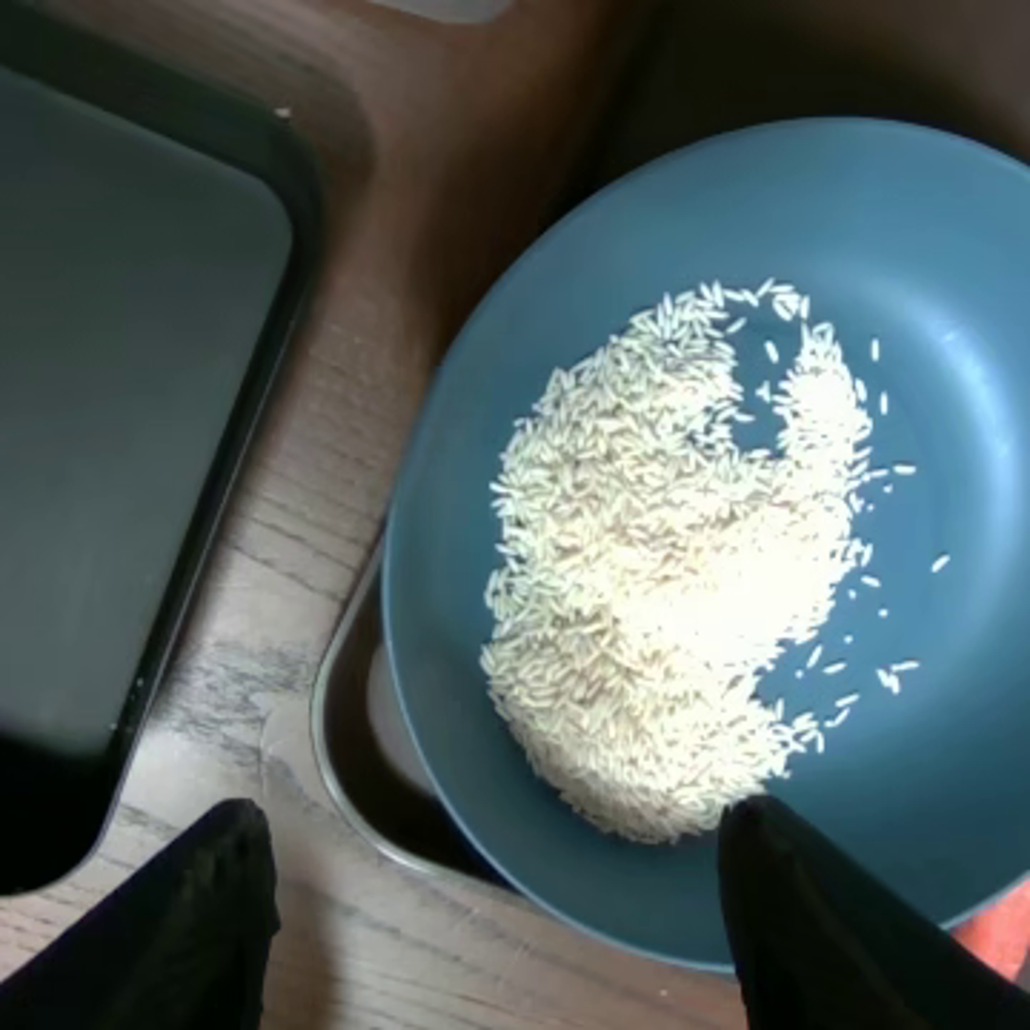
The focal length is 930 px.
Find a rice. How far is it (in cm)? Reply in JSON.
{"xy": [679, 553], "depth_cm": 25.0}
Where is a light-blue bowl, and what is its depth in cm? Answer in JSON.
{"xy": [945, 256], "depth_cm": 22.9}
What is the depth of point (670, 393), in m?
0.244
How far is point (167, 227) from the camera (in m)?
0.225
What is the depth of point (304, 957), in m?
0.266
